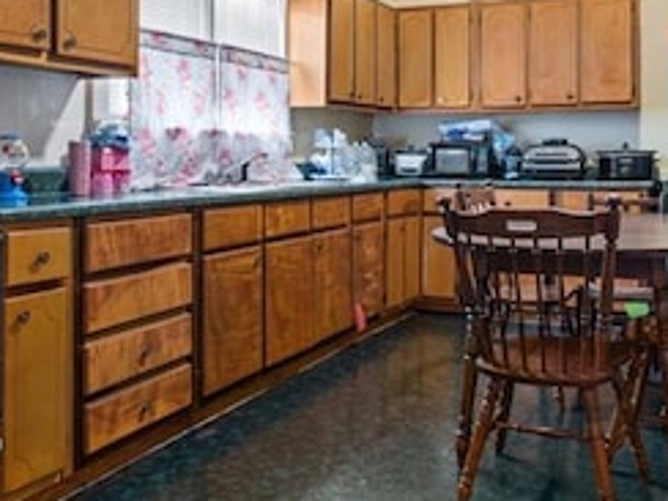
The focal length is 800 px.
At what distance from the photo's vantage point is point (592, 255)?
91.3 inches

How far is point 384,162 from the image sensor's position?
587cm

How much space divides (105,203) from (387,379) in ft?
5.68

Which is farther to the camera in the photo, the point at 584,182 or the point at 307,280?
the point at 584,182

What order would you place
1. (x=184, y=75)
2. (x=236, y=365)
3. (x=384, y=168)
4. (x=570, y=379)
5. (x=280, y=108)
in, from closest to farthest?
(x=570, y=379)
(x=236, y=365)
(x=184, y=75)
(x=280, y=108)
(x=384, y=168)

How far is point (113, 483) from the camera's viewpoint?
2.75 meters

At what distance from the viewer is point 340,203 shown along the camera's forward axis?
4.25 meters

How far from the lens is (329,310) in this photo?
417cm

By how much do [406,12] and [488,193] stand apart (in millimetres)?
2039

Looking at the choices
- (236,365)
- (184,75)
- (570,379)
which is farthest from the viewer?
(184,75)

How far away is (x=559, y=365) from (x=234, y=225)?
1.52m

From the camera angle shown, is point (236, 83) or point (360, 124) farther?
point (360, 124)

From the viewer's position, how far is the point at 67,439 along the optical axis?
8.51 feet

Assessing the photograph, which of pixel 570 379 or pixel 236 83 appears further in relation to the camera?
pixel 236 83

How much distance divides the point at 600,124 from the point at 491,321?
10.8 ft

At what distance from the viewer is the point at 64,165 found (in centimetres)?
334

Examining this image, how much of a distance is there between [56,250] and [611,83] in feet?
12.5

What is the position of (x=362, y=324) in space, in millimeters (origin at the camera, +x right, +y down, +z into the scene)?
(174, 400, 4574)

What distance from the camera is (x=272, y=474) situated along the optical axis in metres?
2.78

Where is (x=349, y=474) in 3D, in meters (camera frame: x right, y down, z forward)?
(0.06, 0.74, 2.76)

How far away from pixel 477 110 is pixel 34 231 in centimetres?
381

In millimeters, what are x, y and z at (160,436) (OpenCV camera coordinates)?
(-630, 671, 3080)

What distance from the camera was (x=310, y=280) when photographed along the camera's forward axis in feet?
13.0
